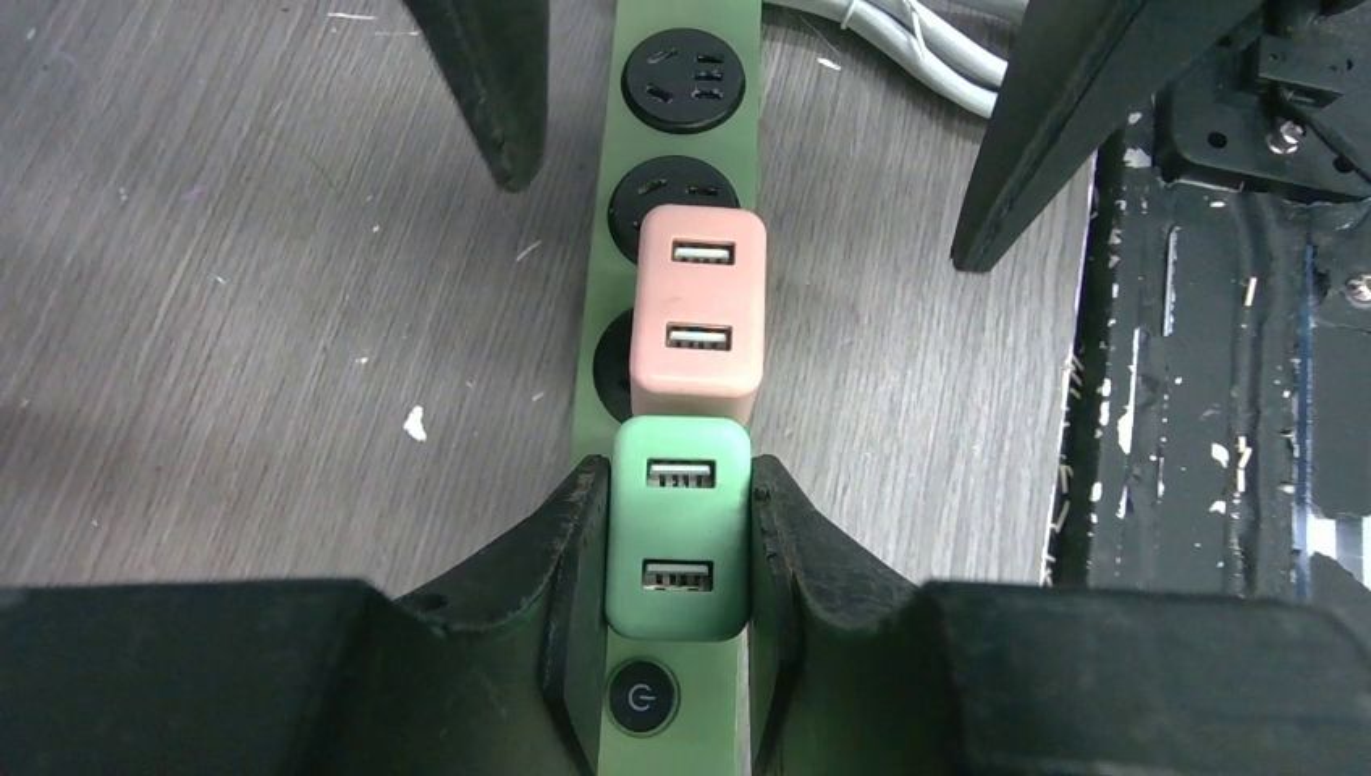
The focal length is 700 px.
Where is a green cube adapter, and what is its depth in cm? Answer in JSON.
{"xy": [683, 456], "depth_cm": 12.7}
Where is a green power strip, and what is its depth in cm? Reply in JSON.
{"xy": [697, 744], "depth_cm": 15.8}
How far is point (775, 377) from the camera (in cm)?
21.5
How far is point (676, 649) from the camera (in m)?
0.162
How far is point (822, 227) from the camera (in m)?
0.228
